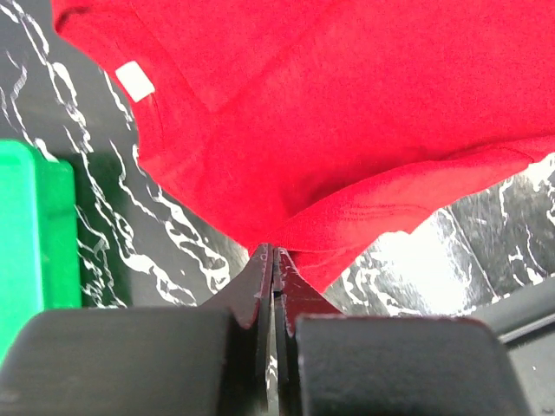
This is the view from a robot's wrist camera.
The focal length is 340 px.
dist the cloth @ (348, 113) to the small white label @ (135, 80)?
18 centimeters
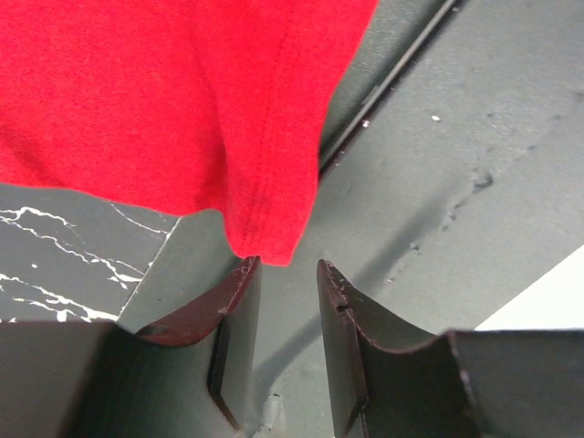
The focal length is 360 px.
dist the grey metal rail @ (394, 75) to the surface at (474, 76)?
3 centimeters
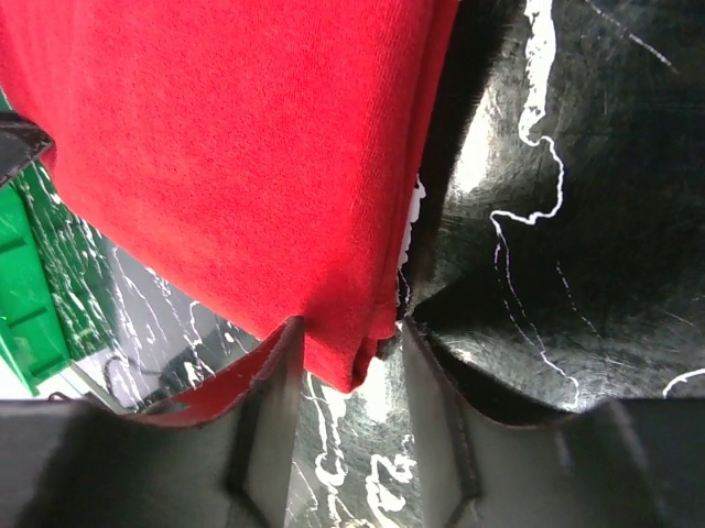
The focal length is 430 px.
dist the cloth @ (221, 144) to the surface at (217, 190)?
2 centimeters
